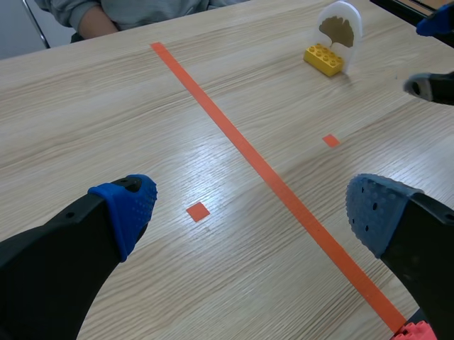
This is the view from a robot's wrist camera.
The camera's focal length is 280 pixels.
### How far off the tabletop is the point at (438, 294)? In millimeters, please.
It's 212 mm up.

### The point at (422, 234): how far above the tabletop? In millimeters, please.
Its height is 219 mm.

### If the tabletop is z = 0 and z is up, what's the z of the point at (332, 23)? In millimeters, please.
Its height is 63 mm.

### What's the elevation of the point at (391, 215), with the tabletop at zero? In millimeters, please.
Its height is 213 mm.

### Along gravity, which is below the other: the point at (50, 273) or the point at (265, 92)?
It's the point at (265, 92).

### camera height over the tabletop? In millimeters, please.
The camera is at 290 mm.

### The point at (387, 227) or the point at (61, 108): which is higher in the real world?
The point at (387, 227) is higher.

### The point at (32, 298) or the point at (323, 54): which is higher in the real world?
The point at (32, 298) is higher.

